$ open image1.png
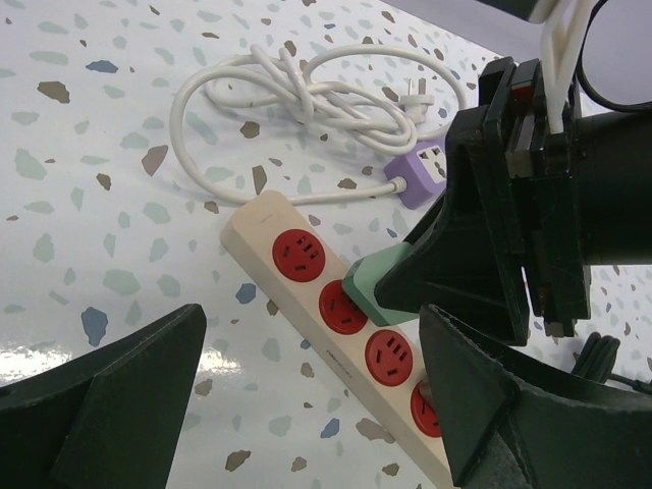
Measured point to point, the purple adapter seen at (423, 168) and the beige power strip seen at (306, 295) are 17 cm apart.
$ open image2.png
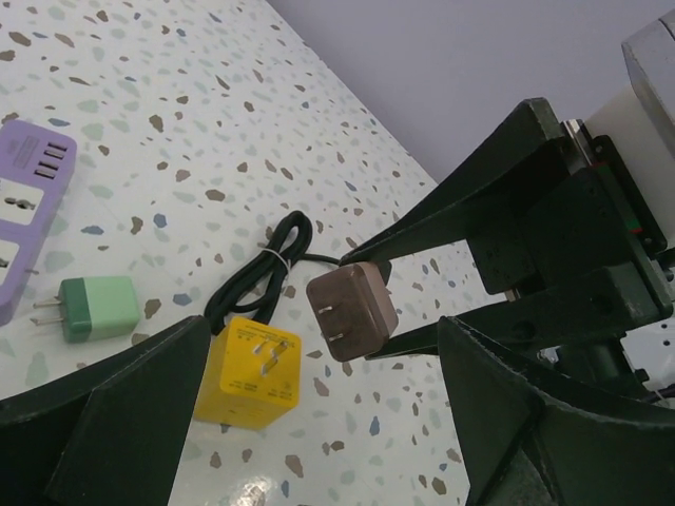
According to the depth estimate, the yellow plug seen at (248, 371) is 29 cm from the camera.
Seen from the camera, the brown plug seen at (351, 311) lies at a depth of 19 cm.
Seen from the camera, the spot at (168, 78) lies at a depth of 48 cm.
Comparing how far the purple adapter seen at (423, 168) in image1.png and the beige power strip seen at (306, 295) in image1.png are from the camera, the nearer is the beige power strip.
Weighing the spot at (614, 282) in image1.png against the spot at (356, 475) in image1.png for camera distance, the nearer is the spot at (356, 475) in image1.png.
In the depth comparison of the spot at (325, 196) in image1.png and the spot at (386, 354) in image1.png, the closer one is the spot at (386, 354) in image1.png.
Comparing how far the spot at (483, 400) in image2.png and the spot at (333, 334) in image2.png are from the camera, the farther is the spot at (333, 334) in image2.png.
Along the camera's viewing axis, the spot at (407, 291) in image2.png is 53 cm out.
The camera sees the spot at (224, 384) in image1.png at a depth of 24 cm.
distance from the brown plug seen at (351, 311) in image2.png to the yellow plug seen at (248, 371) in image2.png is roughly 14 cm
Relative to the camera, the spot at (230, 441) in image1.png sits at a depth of 23 cm.
